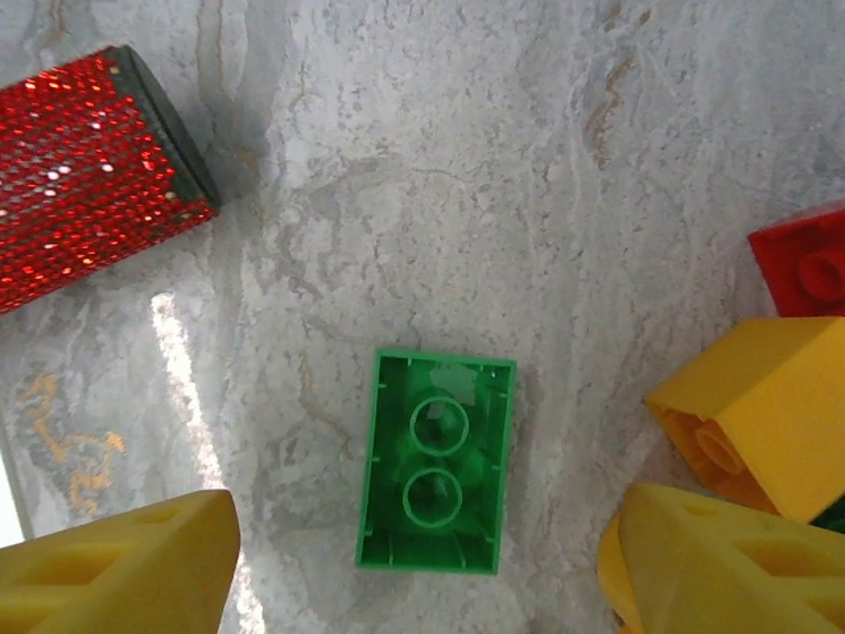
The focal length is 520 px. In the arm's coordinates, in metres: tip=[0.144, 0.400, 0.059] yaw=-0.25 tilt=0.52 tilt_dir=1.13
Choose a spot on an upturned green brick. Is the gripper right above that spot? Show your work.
Upturned green brick: pixel (433, 460)
Going straight down, the gripper lands at: (418, 479)
Error right in the image ≈ 0.004 m
Error up in the image ≈ 0.003 m
Image right, in the arm's axes = (cos(yaw), sin(yaw)) = (cos(-0.25), sin(-0.25)) = (0.969, -0.247)
Image up, in the arm's axes = (-sin(yaw), cos(yaw)) = (0.247, 0.969)
Move = error right * image right + error up * image up = 0.004 * (0.969, -0.247) + 0.003 * (0.247, 0.969) = (0.005, 0.002) m
Target = tip + move = (0.144, 0.400) + (0.005, 0.002) = (0.149, 0.402) m
Distance to move = sqrt(0.005^2 + 0.002^2) = 0.005 m
Lined up (within 0.02 m)? 0.005 < 0.02, so yes
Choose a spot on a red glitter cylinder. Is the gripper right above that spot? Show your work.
Red glitter cylinder: pixel (94, 159)
Going straight down, the gripper lands at: (418, 479)
Error right in the image ≈ -0.061 m
Error up in the image ≈ 0.066 m
Image right, in the arm's axes = (cos(yaw), sin(yaw)) = (cos(-0.25), sin(-0.25)) = (0.969, -0.247)
Image up, in the arm's axes = (-sin(yaw), cos(yaw)) = (0.247, 0.969)
Move = error right * image right + error up * image up = -0.061 * (0.969, -0.247) + 0.066 * (0.247, 0.969) = (-0.043, 0.079) m
Target = tip + move = (0.144, 0.400) + (-0.043, 0.079) = (0.101, 0.479) m
Distance to move = sqrt((-0.043)^2 + 0.079^2) = 0.090 m
Lined up (within 0.02 m)? 0.090 >= 0.02, so no
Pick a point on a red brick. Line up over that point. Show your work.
Red brick: pixel (807, 256)
Going straight down, the gripper lands at: (418, 479)
Error right in the image ≈ 0.101 m
Error up in the image ≈ 0.050 m
Image right, in the arm's axes = (cos(yaw), sin(yaw)) = (cos(-0.25), sin(-0.25)) = (0.969, -0.247)
Image up, in the arm's axes = (-sin(yaw), cos(yaw)) = (0.247, 0.969)
Move = error right * image right + error up * image up = 0.101 * (0.969, -0.247) + 0.050 * (0.247, 0.969) = (0.110, 0.024) m
Target = tip + move = (0.144, 0.400) + (0.110, 0.024) = (0.254, 0.424) m
Distance to move = sqrt(0.110^2 + 0.024^2) = 0.113 m
Already lined up (within 0.02 m)? 0.113 >= 0.02, so no
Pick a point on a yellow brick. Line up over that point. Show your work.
Yellow brick: pixel (753, 410)
Going straight down, the gripper lands at: (418, 479)
Error right in the image ≈ 0.073 m
Error up in the image ≈ 0.014 m
Image right, in the arm's axes = (cos(yaw), sin(yaw)) = (cos(-0.25), sin(-0.25)) = (0.969, -0.247)
Image up, in the arm's axes = (-sin(yaw), cos(yaw)) = (0.247, 0.969)
Move = error right * image right + error up * image up = 0.073 * (0.969, -0.247) + 0.014 * (0.247, 0.969) = (0.074, -0.004) m
Target = tip + move = (0.144, 0.400) + (0.074, -0.004) = (0.218, 0.396) m
Distance to move = sqrt(0.074^2 + (-0.004)^2) = 0.074 m
Already lined up (within 0.02 m)? 0.074 >= 0.02, so no
